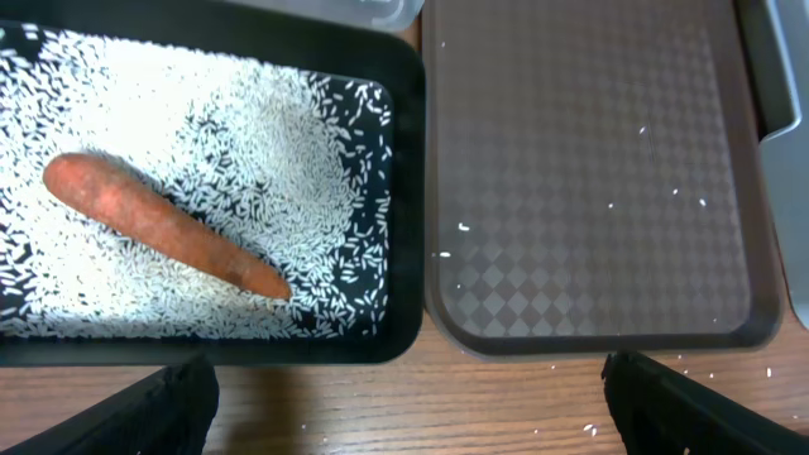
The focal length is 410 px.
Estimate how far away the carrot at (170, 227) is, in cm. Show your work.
Physical span ~ 2.3 cm
Endpoints: (158, 250), (180, 209)
Span in the image = sqrt((180 - 158)**2 + (250 - 209)**2) = 47 px
Distance from the camera = focal length * physical span / span in the image = 410 * 2.3 / 47 = 20.1 cm
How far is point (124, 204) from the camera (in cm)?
19.6
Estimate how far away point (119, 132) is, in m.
0.225
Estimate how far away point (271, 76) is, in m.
0.254
